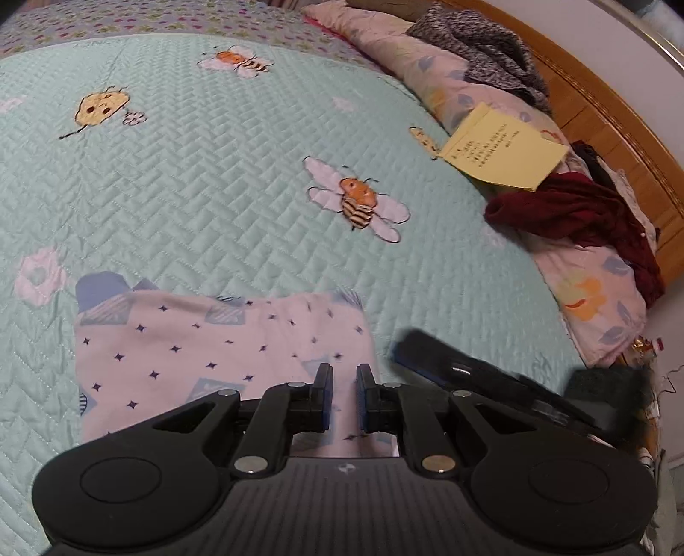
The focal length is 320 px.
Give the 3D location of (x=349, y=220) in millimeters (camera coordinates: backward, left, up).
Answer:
(-340, -4, 82)

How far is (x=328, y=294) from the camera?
25.3 centimetres

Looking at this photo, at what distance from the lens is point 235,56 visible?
475mm

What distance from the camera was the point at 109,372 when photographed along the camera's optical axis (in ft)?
0.457

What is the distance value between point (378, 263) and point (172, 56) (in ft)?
1.736

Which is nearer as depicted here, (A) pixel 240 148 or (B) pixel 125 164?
(B) pixel 125 164

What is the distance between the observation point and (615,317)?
43.3 cm

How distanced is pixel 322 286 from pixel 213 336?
0.376 ft

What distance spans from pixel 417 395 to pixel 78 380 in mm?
177

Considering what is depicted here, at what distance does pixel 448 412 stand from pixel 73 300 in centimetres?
23.8

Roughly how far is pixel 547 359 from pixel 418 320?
0.243m

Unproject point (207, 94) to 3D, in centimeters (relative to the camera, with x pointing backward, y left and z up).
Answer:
(-36.0, 19.9, 29.0)

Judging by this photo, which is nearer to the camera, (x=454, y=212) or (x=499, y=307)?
(x=499, y=307)

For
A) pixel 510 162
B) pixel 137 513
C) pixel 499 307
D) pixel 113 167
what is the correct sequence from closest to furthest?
pixel 137 513 → pixel 113 167 → pixel 499 307 → pixel 510 162

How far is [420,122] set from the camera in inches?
26.11

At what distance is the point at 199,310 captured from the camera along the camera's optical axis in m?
0.187

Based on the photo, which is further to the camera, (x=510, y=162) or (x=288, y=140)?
(x=510, y=162)

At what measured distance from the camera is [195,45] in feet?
1.457

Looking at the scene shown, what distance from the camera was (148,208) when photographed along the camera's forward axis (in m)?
0.233

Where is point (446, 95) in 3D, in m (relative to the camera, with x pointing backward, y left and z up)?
(-0.669, -0.254, 0.511)

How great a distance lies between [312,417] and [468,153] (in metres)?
0.648

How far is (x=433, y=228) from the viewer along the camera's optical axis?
413 mm

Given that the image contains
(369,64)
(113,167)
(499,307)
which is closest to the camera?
(113,167)
